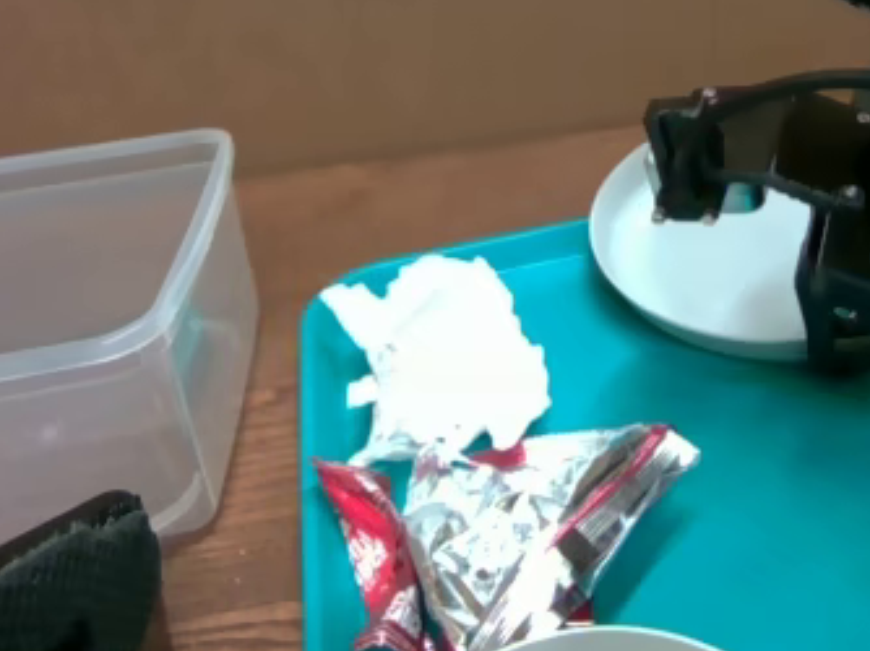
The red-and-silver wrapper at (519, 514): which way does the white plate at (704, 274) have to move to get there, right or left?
left
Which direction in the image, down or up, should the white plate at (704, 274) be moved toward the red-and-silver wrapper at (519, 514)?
down
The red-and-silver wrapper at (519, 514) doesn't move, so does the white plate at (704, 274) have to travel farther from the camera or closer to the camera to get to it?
closer
